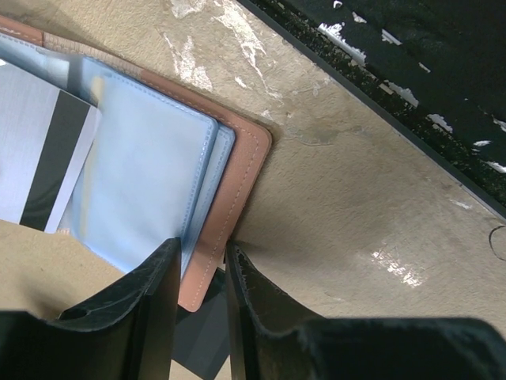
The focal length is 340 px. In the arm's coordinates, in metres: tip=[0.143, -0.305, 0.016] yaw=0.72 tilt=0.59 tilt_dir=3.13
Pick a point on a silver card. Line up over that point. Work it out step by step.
Silver card: at (15, 150)
Spot straight below the gripper: (204, 246)
Offset right in the image ≈ -0.084 m
Offset up in the image ≈ 0.038 m
Image right, in the arm's axes = (cos(yaw), sin(yaw)) = (cos(0.72), sin(0.72)) = (0.752, 0.659)
Image up, in the arm's axes = (-sin(yaw), cos(yaw)) = (-0.659, 0.752)
Move = offset right × image right + offset up × image up = -0.084 × (0.752, 0.659) + 0.038 × (-0.659, 0.752) = (-0.088, -0.027) m
Goal = tip + move = (0.143, -0.305) + (-0.088, -0.027) = (0.055, -0.332) m
Distance to move = √((-0.088)² + (-0.027)²) = 0.092 m
Lined up to begin with (within 0.02 m)? 0.092 ≥ 0.02, so no
